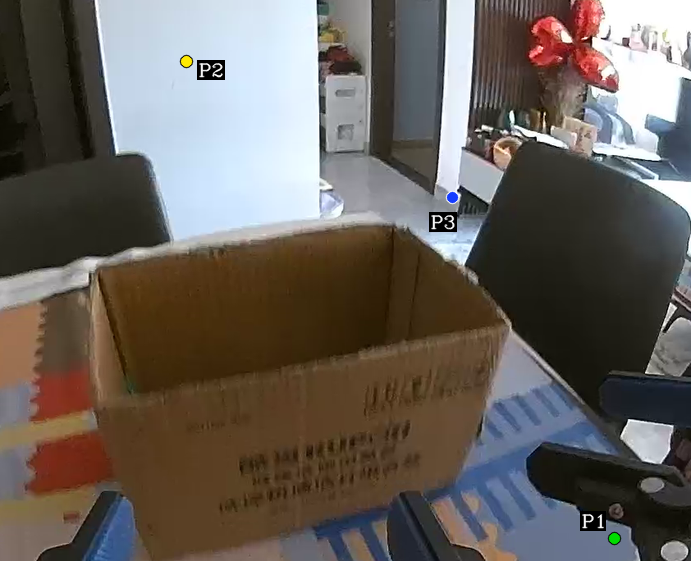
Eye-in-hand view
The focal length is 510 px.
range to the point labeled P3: 2.8 m
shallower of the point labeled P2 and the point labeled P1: The point labeled P1
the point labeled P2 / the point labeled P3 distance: 1.9 m
